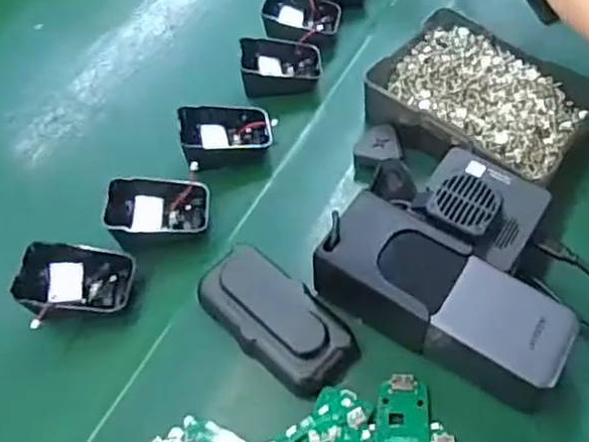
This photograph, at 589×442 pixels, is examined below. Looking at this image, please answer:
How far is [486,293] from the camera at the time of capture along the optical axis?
0.382 m

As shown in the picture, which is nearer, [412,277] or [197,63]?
[412,277]

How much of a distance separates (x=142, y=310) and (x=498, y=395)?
0.240 meters

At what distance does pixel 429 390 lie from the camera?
404mm

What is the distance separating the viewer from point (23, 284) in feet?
1.464

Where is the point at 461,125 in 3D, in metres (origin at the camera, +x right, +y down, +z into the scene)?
(0.127, -0.073, 0.480)

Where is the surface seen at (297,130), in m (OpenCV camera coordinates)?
(0.004, -0.078, 0.553)

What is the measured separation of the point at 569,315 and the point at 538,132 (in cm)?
15.4

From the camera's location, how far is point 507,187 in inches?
16.89

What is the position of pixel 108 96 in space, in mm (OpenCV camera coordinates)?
(-160, -112, 592)

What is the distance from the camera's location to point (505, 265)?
40.2cm

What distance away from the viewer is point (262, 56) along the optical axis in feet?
1.861

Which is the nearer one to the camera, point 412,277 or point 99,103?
point 412,277

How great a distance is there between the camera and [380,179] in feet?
1.558

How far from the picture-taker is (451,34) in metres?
0.532

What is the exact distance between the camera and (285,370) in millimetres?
414

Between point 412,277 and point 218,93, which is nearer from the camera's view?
point 412,277

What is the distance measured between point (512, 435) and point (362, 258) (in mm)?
135

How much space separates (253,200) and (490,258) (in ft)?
0.654

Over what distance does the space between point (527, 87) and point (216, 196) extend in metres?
0.257

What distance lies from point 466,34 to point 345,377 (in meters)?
0.297
